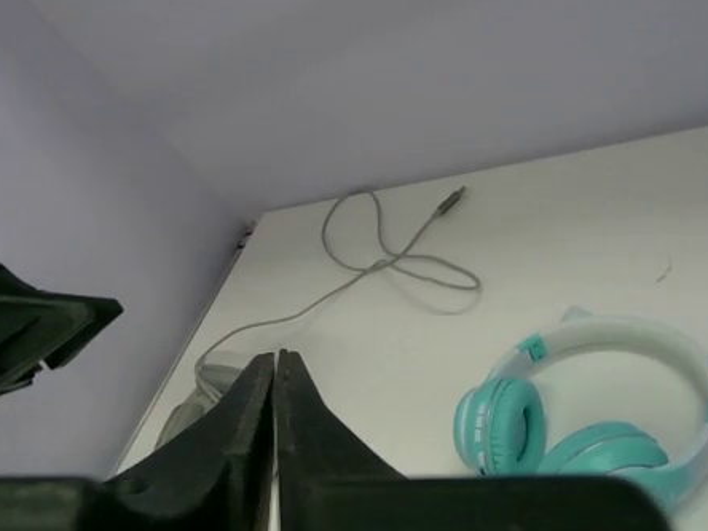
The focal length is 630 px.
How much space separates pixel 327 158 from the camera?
0.906 m

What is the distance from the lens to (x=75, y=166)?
2.941 ft

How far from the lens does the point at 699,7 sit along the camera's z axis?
572mm

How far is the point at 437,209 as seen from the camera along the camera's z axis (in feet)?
2.615

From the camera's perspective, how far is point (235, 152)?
96.9 cm

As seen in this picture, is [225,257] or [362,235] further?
[225,257]

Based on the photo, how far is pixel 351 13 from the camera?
69.9cm

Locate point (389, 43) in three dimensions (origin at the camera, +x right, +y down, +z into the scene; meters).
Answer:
(0.039, -0.246, 0.712)

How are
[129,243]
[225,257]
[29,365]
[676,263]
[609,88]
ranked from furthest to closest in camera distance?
1. [225,257]
2. [129,243]
3. [609,88]
4. [676,263]
5. [29,365]

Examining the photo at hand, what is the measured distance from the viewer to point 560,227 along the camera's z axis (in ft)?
2.206

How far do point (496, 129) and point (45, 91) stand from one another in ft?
2.050

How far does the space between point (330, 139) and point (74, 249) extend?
0.402 metres

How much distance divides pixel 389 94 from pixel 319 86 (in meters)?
0.094

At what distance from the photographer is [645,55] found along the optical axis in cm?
62.2

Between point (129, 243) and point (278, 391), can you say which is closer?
point (278, 391)

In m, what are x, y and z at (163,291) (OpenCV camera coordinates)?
(-0.306, 0.041, 0.989)

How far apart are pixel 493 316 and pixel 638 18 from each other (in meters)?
0.304
